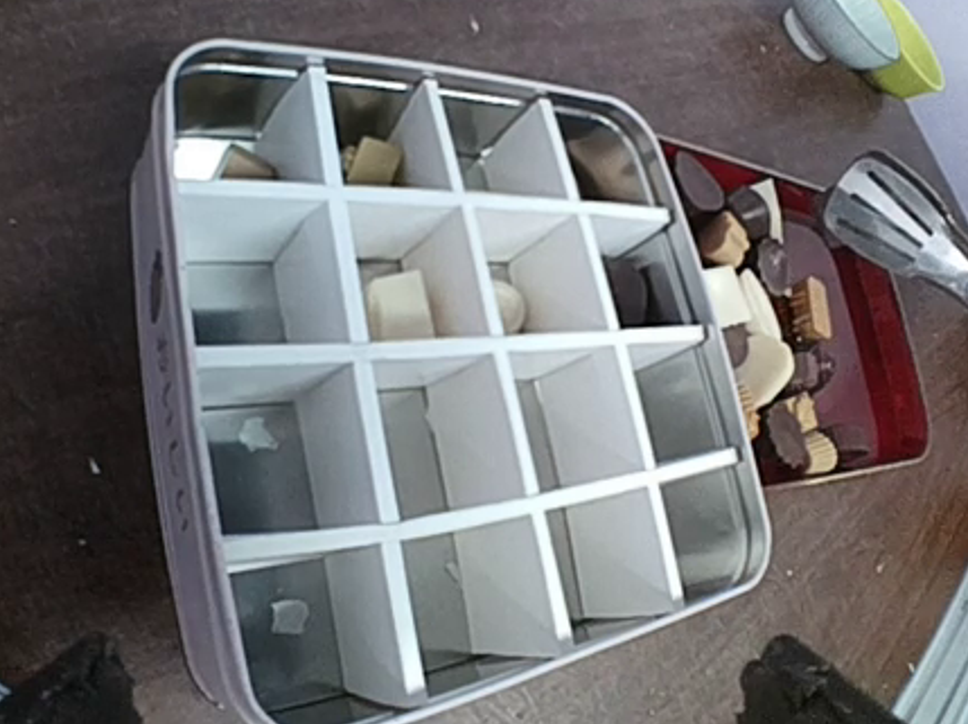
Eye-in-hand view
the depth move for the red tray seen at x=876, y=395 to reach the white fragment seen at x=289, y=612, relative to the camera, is closer
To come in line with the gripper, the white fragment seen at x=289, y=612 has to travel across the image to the right.
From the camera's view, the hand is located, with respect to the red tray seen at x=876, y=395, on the left.
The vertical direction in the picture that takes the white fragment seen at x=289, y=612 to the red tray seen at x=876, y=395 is up.
